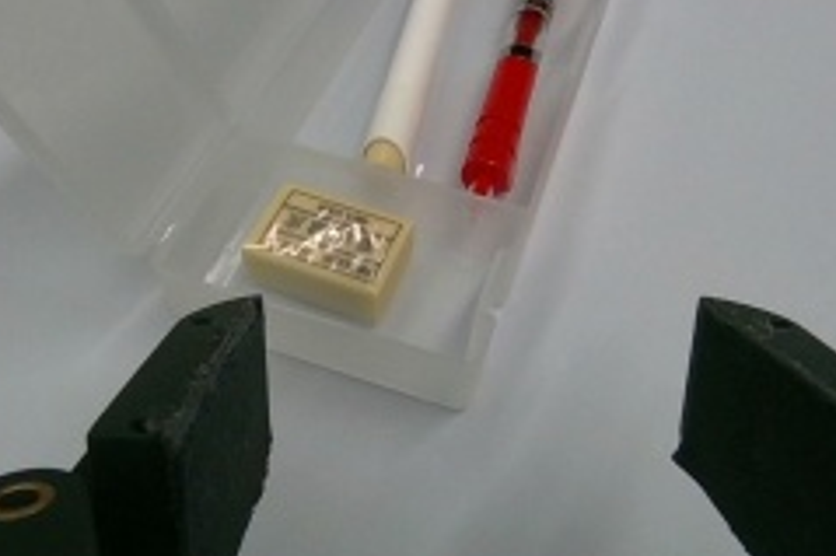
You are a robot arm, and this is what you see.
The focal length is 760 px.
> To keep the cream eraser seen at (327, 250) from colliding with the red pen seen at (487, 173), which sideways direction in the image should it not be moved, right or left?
right
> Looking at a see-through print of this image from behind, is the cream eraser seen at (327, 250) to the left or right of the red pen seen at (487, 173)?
right
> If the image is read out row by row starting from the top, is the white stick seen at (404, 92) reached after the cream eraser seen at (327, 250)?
no
